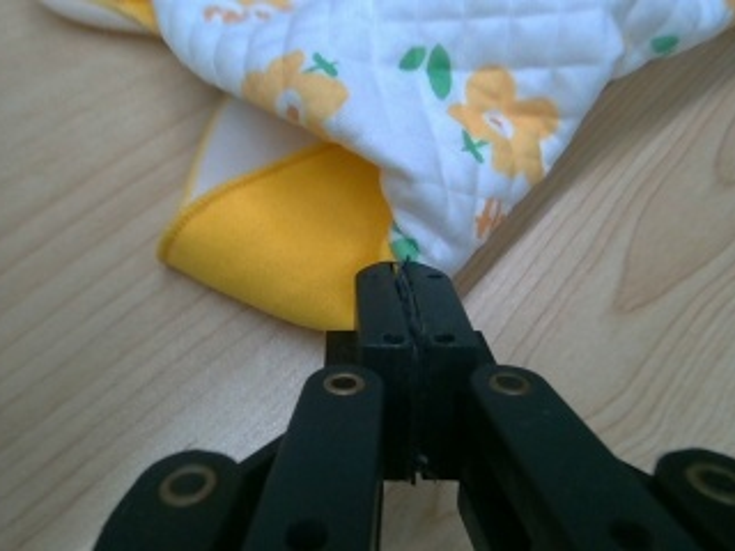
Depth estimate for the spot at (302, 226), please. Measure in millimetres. roughly 105 mm
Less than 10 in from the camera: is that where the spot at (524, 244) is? yes
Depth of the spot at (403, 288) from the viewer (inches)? roughly 3.7 in
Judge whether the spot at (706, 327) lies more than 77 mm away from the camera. yes
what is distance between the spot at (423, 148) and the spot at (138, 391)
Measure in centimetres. roughly 8.7 cm
